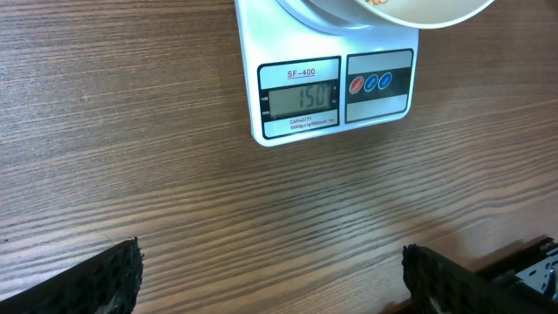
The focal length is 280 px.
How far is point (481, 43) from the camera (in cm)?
29.4
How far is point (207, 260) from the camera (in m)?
0.24
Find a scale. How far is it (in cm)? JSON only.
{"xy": [330, 65], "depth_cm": 21.3}
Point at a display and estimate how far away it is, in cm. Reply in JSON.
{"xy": [307, 98], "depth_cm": 21.6}
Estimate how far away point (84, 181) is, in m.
0.19
